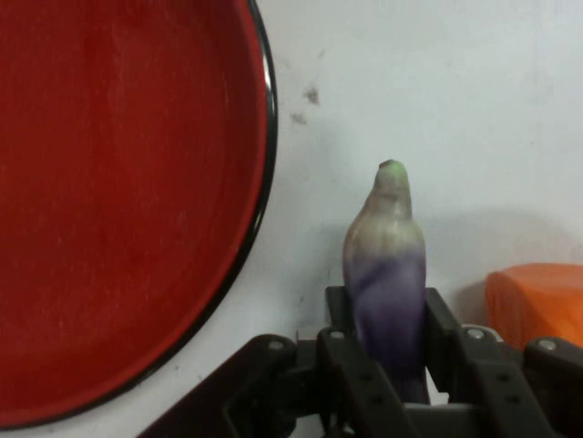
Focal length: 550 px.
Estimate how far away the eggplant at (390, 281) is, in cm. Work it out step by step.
True size ≈ 2.4 cm
Endpoints: (344, 282), (426, 281)
Size in the image = √((426 − 344)² + (282 − 281)²) = 82 px
Depth = focal length × true size ÷ size in the image = 550 × 2.4 ÷ 82 = 16.1 cm
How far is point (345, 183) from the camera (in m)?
0.245
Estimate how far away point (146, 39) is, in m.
0.250
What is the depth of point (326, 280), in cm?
24.5
